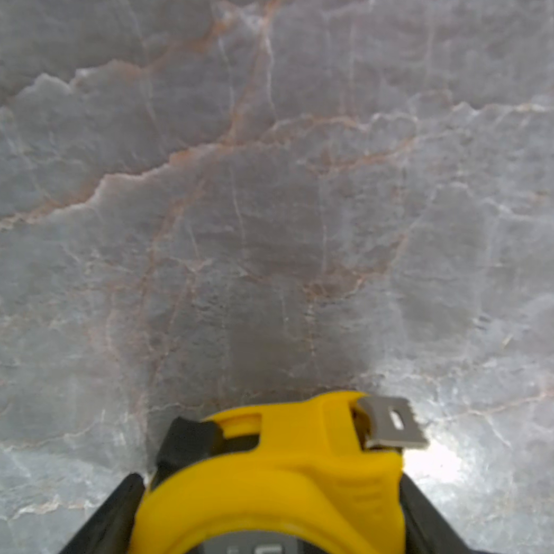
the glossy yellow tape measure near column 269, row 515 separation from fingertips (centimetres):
3.5
